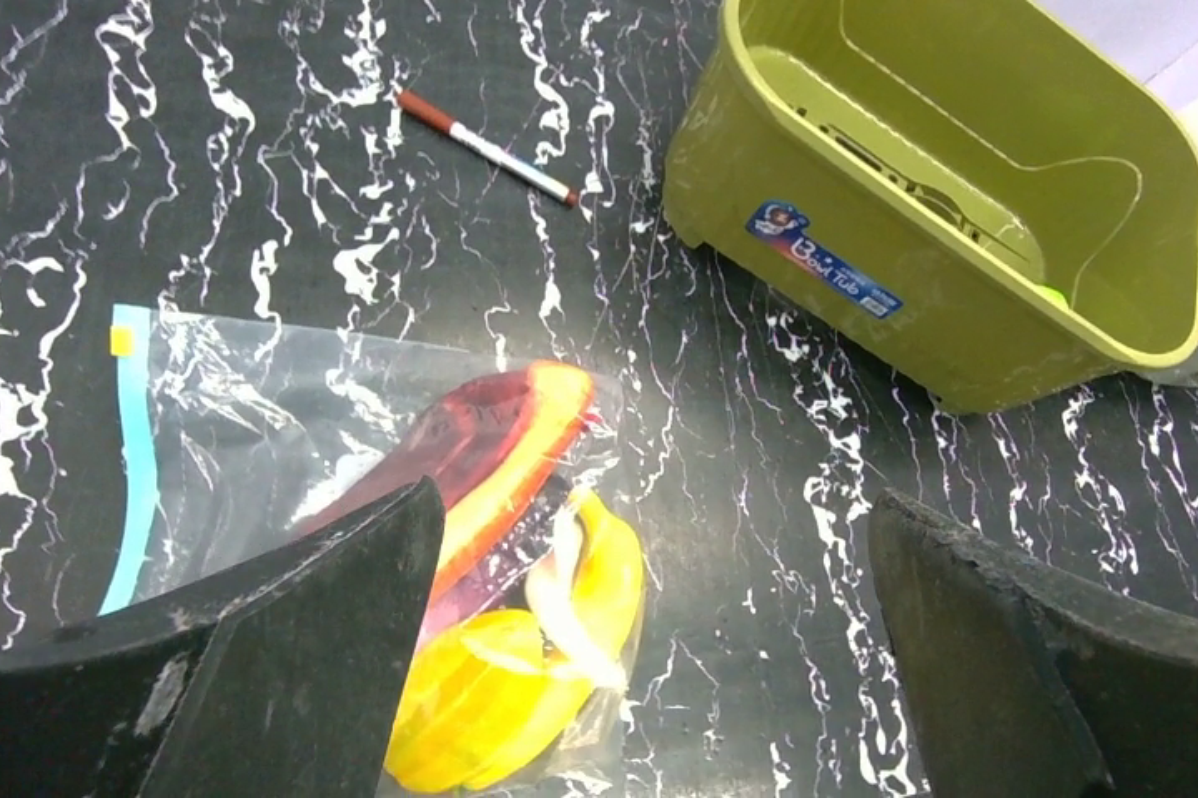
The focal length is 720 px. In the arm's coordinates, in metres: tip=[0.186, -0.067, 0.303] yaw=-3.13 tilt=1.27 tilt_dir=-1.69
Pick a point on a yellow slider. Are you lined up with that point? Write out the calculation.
Yellow slider: at (495, 697)
Where the gripper would land, going straight down: (474, 607)
Error right in the image ≈ 0.013 m
Error up in the image ≈ -0.043 m
Image right, in the arm's axes = (cos(yaw), sin(yaw)) = (cos(-3.13), sin(-3.13)) = (-1.000, -0.012)
Image up, in the arm's axes = (-sin(yaw), cos(yaw)) = (0.012, -1.000)
Move = error right × image right + error up × image up = 0.013 × (-1.000, -0.012) + (-0.043) × (0.012, -1.000) = (-0.014, 0.043) m
New position = tip + move = (0.186, -0.067) + (-0.014, 0.043) = (0.172, -0.024) m
Length of the move = √((-0.014)² + 0.043²) = 0.045 m
Lined up (within 0.02 m)? 0.045 ≥ 0.02, so no
